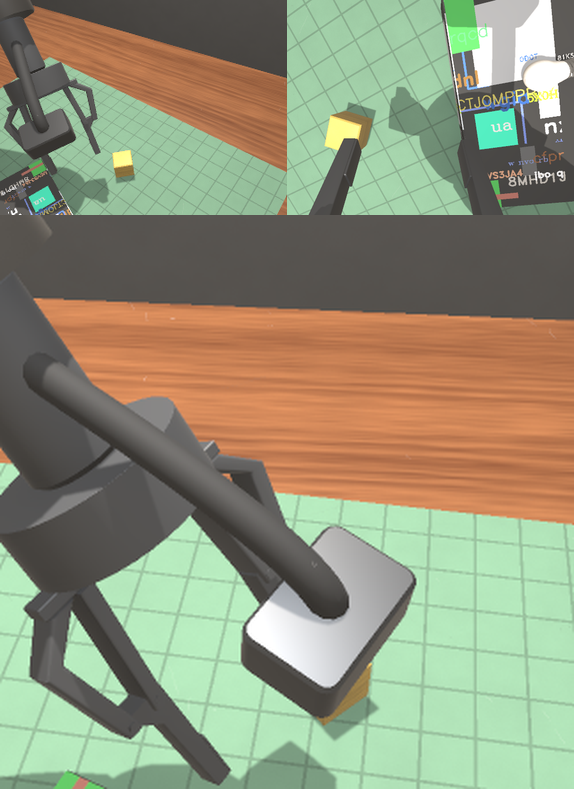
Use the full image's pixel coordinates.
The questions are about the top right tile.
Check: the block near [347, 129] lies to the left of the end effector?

Yes

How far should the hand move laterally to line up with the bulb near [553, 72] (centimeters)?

9.9 centimeters right

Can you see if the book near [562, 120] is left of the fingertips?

No

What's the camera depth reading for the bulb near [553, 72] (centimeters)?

12.1 centimeters

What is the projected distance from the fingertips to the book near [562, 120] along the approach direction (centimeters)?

3.9 centimeters

